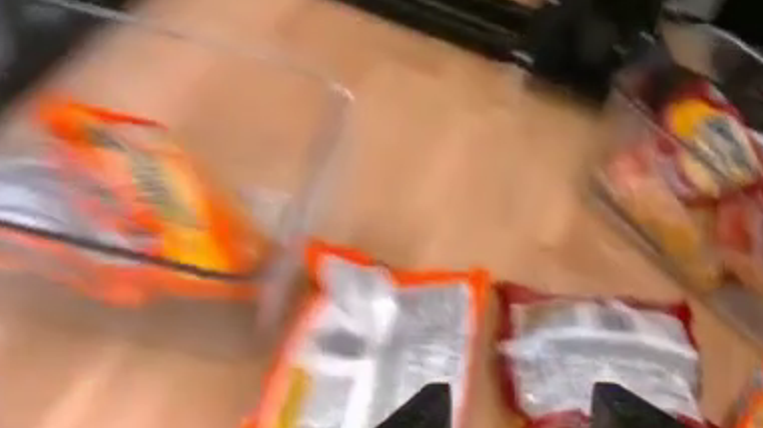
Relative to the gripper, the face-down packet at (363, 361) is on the left.
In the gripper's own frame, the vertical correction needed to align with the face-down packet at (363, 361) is 9.7cm down.
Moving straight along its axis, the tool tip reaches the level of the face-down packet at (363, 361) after 22.0cm.
